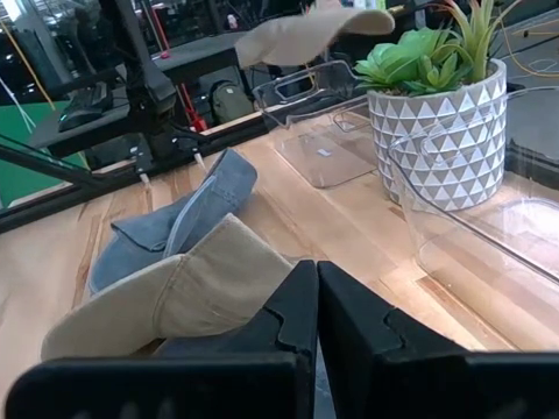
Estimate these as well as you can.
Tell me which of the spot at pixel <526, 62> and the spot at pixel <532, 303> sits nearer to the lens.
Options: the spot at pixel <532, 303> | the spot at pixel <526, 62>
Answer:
the spot at pixel <532, 303>
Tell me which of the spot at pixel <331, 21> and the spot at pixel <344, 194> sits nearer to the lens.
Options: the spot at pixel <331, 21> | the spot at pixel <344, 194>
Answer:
the spot at pixel <331, 21>
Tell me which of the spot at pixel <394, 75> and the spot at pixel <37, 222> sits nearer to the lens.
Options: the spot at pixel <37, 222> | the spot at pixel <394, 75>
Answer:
the spot at pixel <394, 75>
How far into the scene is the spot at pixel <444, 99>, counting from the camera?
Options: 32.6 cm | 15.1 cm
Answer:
32.6 cm
